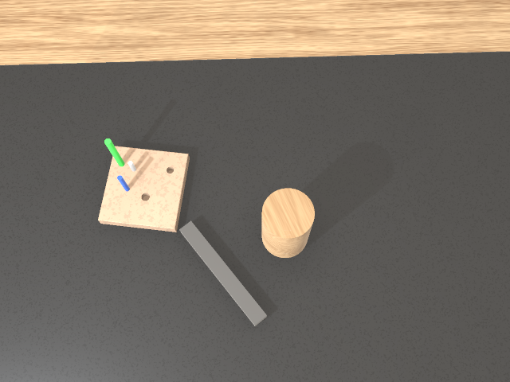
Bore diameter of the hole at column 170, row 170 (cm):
0.7 cm
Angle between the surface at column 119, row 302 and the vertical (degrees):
90°
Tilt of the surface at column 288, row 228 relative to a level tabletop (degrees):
0°
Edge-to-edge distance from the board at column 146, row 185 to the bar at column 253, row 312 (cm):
0.4 cm
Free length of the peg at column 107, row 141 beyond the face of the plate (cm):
5.1 cm
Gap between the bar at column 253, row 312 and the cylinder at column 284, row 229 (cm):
4.0 cm
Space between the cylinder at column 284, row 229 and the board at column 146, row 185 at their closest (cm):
8.1 cm
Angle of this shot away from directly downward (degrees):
20°
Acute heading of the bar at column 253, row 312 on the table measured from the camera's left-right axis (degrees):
51°
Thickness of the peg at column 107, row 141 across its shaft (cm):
0.6 cm
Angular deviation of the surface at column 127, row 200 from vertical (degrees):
90°
